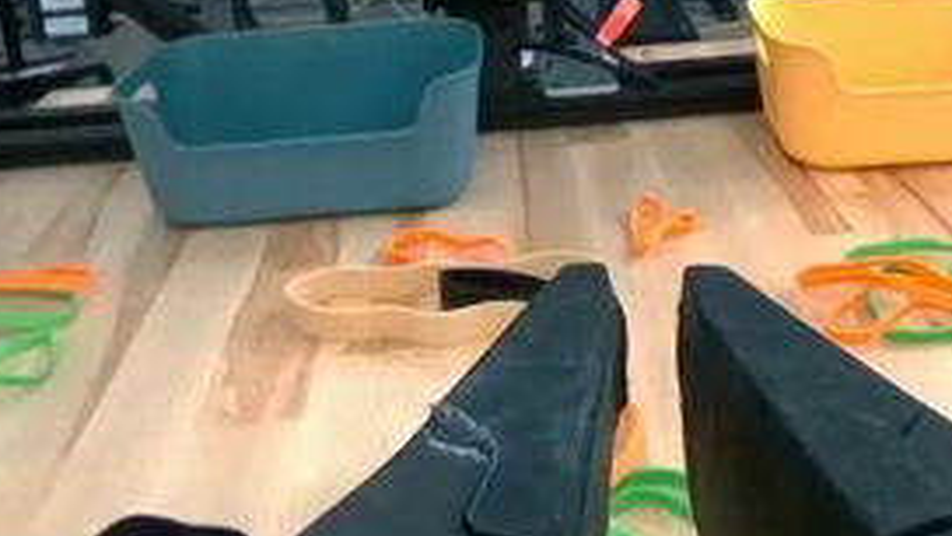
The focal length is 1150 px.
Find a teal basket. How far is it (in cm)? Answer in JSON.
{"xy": [306, 99], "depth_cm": 73.9}
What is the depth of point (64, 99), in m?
0.863
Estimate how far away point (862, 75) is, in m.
0.755
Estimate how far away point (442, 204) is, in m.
0.643
